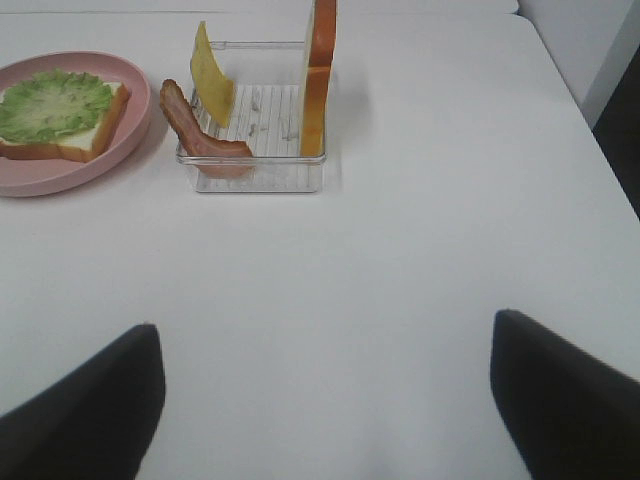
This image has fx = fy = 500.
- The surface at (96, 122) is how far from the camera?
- I'd say 0.504 m.
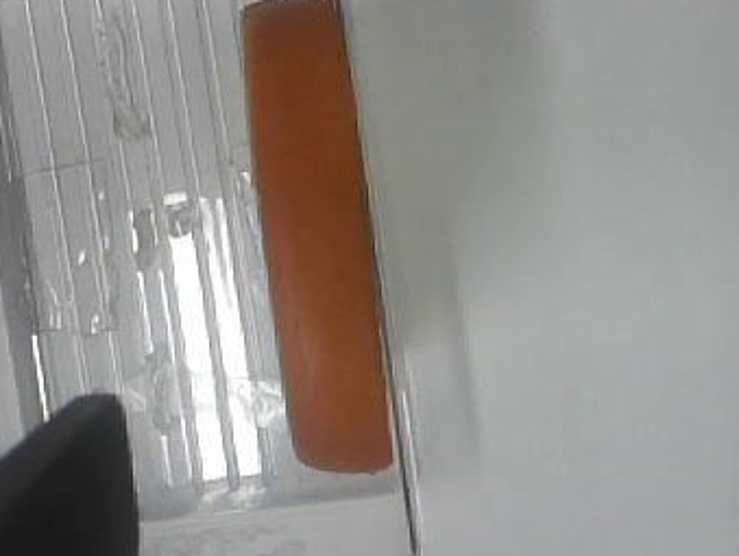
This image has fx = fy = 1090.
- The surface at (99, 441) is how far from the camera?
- I'd say 0.112 m.
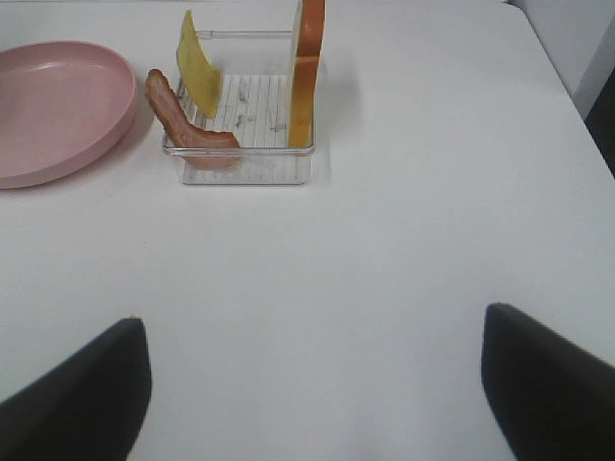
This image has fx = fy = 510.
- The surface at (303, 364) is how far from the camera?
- I'd say 0.367 m.
